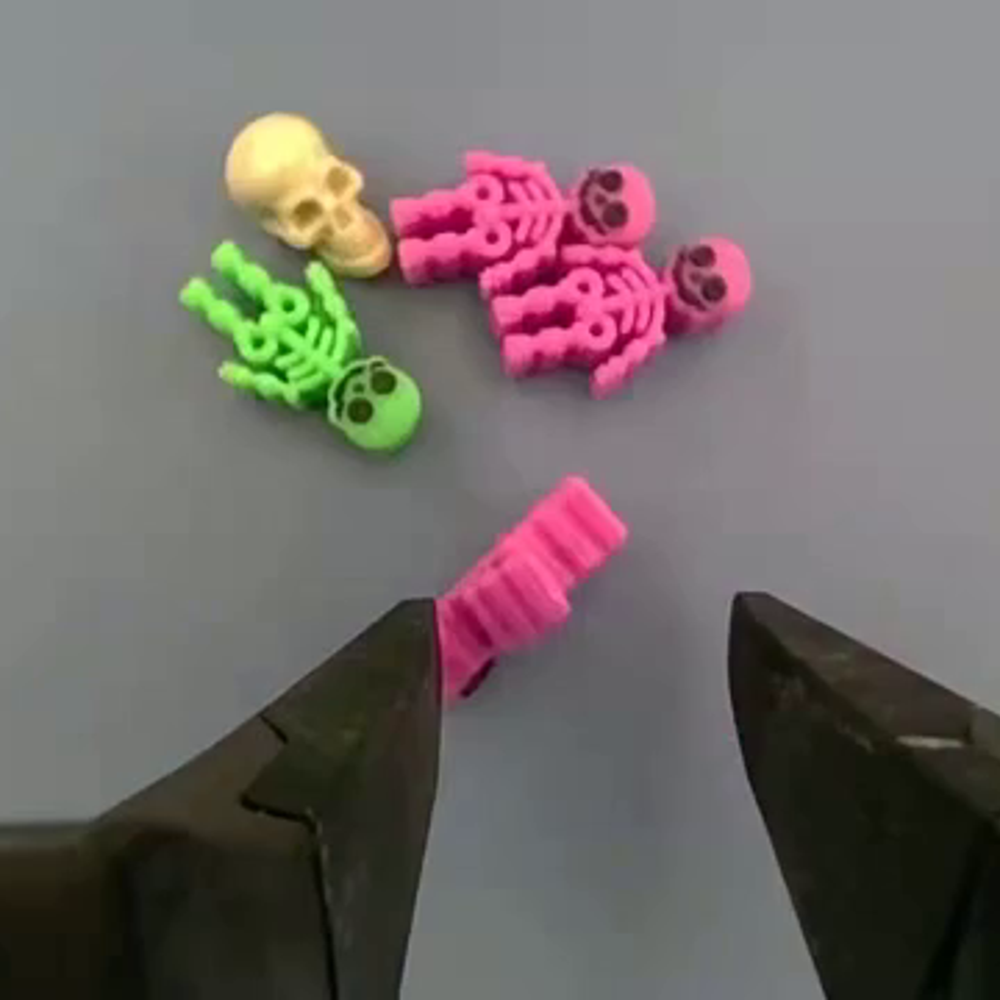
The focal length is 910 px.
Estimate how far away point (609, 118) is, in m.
0.132
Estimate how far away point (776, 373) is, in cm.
13.0
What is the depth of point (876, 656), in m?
0.085
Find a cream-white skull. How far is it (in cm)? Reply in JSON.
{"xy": [293, 181], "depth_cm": 11.7}
